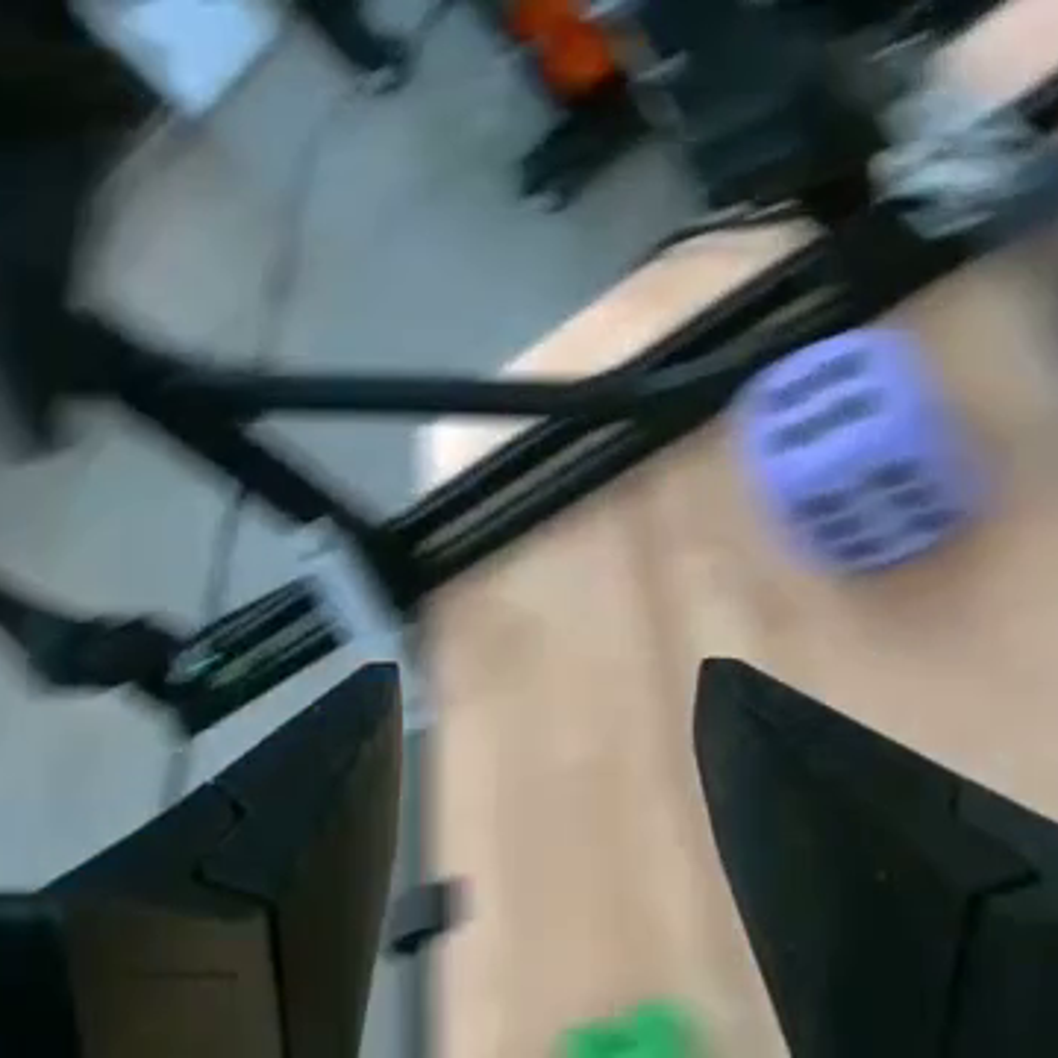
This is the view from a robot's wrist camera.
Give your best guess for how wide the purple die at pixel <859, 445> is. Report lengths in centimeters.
9
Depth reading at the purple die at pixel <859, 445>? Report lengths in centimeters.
39
